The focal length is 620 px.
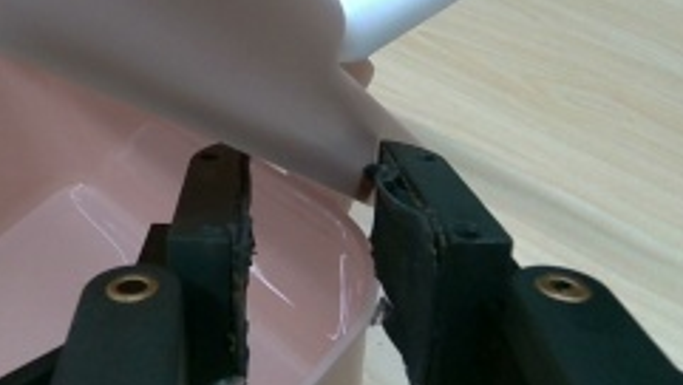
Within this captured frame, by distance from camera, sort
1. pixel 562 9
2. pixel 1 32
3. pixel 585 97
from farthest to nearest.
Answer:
pixel 562 9, pixel 585 97, pixel 1 32

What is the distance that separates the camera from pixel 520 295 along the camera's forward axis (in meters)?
0.072

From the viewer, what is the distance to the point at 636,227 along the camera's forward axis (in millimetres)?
318

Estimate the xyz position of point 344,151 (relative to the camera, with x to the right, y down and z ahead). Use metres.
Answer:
(0.000, -0.007, 0.099)

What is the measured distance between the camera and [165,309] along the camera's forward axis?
0.064 m

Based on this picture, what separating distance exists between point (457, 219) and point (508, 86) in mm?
313

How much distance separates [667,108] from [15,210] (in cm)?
36.0

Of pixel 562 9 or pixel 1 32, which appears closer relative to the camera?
pixel 1 32

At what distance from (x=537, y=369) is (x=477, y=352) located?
1.6cm

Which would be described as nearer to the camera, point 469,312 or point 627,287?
point 469,312

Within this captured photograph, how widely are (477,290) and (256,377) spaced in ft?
0.698

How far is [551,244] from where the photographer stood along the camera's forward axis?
12.28 inches

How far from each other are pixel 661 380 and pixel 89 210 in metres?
0.309

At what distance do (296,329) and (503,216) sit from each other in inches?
4.69

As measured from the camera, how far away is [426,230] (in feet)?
0.260

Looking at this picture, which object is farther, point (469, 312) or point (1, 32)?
point (469, 312)

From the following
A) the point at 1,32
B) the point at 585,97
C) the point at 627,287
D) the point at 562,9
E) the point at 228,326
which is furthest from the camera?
the point at 562,9

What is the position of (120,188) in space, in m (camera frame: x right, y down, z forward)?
(-0.121, -0.002, 0.324)

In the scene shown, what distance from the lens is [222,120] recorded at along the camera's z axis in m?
0.080

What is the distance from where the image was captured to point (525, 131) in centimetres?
35.4

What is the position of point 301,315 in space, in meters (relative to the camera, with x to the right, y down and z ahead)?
(-0.018, 0.055, 0.279)

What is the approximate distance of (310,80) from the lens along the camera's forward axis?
0.282ft

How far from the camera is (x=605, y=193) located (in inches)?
12.97
